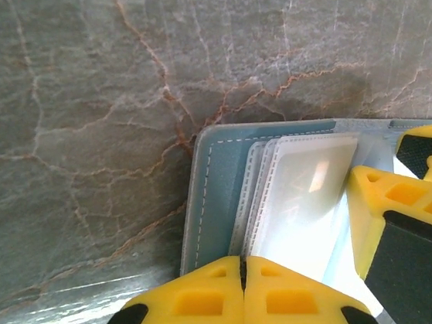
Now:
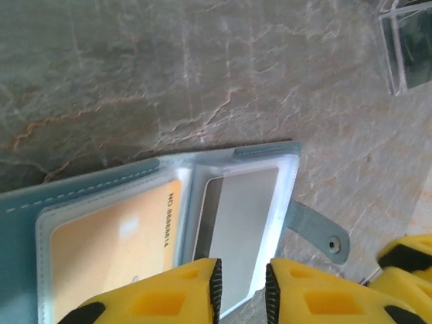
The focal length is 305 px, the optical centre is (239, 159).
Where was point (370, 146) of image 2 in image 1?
out of view
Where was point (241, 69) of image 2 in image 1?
[431, 49]
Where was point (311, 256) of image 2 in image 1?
hidden
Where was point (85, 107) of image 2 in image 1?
[325, 68]
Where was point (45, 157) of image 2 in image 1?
[290, 109]
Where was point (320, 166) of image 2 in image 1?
out of view
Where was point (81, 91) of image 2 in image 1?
[328, 52]
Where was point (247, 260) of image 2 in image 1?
hidden
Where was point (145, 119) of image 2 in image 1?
[357, 87]
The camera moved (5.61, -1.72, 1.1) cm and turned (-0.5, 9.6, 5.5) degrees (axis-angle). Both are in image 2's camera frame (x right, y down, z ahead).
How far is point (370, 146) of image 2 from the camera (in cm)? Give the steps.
Same point in image 1: out of view, so can't triangulate
Depth ≈ 28.8 cm
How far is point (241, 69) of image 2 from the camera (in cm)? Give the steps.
Same point in image 1: (431, 49)
Lens distortion: small
With the camera's turn undone = (431, 49) rotated by (0.5, -9.6, -5.5) degrees = (356, 41)
Parallax in x = 356 - 241 = 115 px
Pixels from centre = 356 - 239 = 117 px
Depth = (focal length · move right - pixels from centre · move ahead) / parallax = (305 · 5.61 - 117 · 1.1) / 115 = (1711.05 - 128.7) / 115 = 1582.35 / 115 = 13.8 cm
